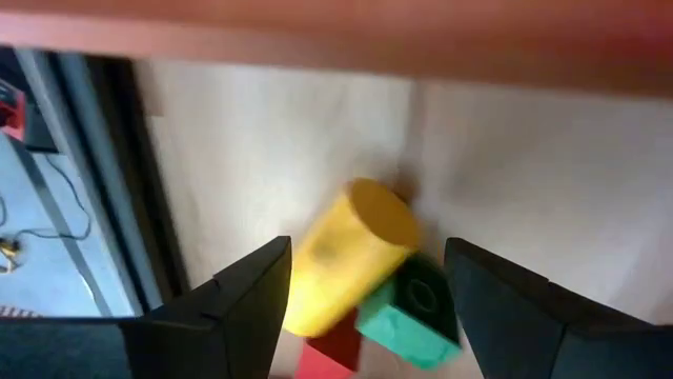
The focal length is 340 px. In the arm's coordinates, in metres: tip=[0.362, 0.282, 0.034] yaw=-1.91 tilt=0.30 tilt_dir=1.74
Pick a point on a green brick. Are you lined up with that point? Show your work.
Green brick: at (414, 310)
Going straight down, the gripper lands at: (371, 251)
Offset right in the image ~ 0.016 m
Offset up in the image ~ -0.020 m
Image right, in the arm's axes = (cos(yaw), sin(yaw)) = (cos(-1.91), sin(-1.91)) = (-0.333, -0.943)
Image up, in the arm's axes = (-sin(yaw), cos(yaw)) = (0.943, -0.333)
Move = offset right * image right + offset up * image up = 0.016 * (-0.333, -0.943) + (-0.020) * (0.943, -0.333) = (-0.024, -0.008) m
New position = tip + move = (0.362, 0.282) + (-0.024, -0.008) = (0.338, 0.274) m
Length of the move = sqrt((-0.024)**2 + (-0.008)**2) = 0.025 m
Lined up (within 0.02 m)? 0.025 >= 0.02, so no
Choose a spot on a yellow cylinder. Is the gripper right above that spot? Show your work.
Yellow cylinder: at (352, 247)
Going straight down, the gripper lands at: (371, 251)
Offset right in the image ~ -0.004 m
Offset up in the image ~ 0.006 m
Image right, in the arm's axes = (cos(yaw), sin(yaw)) = (cos(-1.91), sin(-1.91)) = (-0.333, -0.943)
Image up, in the arm's axes = (-sin(yaw), cos(yaw)) = (0.943, -0.333)
Move = offset right * image right + offset up * image up = -0.004 * (-0.333, -0.943) + 0.006 * (0.943, -0.333) = (0.007, 0.002) m
New position = tip + move = (0.362, 0.282) + (0.007, 0.002) = (0.369, 0.284) m
Length of the move = sqrt(0.007**2 + 0.002**2) = 0.007 m
Lined up (within 0.02 m)? 0.007 < 0.02, so yes
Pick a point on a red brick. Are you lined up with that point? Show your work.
Red brick: at (327, 353)
Going straight down, the gripper lands at: (371, 251)
Offset right in the image ~ -0.013 m
Offset up in the image ~ -0.044 m
Image right, in the arm's axes = (cos(yaw), sin(yaw)) = (cos(-1.91), sin(-1.91)) = (-0.333, -0.943)
Image up, in the arm's axes = (-sin(yaw), cos(yaw)) = (0.943, -0.333)
Move = offset right * image right + offset up * image up = -0.013 * (-0.333, -0.943) + (-0.044) * (0.943, -0.333) = (-0.037, 0.027) m
New position = tip + move = (0.362, 0.282) + (-0.037, 0.027) = (0.325, 0.309) m
Length of the move = sqrt((-0.037)**2 + 0.027**2) = 0.046 m
Lined up (within 0.02 m)? 0.046 >= 0.02, so no
